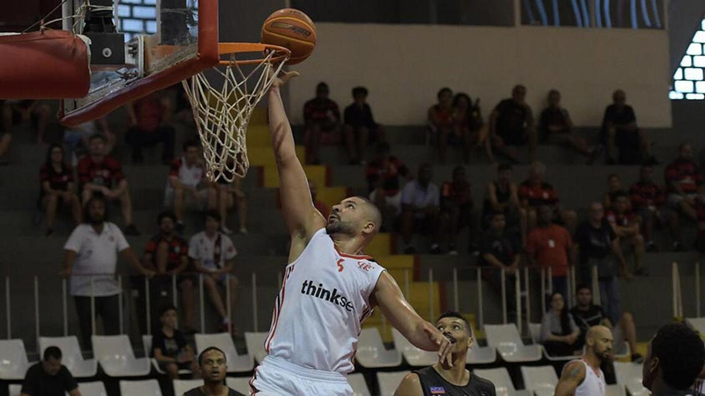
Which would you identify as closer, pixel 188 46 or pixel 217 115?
pixel 188 46

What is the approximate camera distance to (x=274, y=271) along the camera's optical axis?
14211mm

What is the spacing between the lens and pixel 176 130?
53.6ft

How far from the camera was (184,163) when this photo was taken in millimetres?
14609

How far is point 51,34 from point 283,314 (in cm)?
170

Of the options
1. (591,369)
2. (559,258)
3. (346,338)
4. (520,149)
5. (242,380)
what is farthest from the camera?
(520,149)

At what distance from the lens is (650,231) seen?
53.7 feet

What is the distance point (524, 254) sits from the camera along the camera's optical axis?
14977 mm

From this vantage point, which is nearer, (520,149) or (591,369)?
(591,369)

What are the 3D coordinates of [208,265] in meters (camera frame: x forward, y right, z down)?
(13.53, -1.56, 0.72)

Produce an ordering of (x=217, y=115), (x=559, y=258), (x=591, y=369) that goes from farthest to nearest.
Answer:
(x=559, y=258), (x=591, y=369), (x=217, y=115)

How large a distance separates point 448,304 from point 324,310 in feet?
29.4

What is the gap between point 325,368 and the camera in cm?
573

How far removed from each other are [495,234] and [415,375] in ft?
21.5

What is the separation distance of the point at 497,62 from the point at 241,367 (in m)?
8.21

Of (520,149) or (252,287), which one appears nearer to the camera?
(252,287)

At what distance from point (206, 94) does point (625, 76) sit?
1284cm

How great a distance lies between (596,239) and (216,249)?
181 inches

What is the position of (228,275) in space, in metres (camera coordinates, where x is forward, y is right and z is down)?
(13.34, -1.32, 0.83)

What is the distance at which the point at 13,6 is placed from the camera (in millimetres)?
7965

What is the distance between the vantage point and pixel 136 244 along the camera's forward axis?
14.0 m

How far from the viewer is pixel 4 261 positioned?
13.7 metres

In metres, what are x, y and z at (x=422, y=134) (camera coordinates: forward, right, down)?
(18.03, 1.00, -0.92)
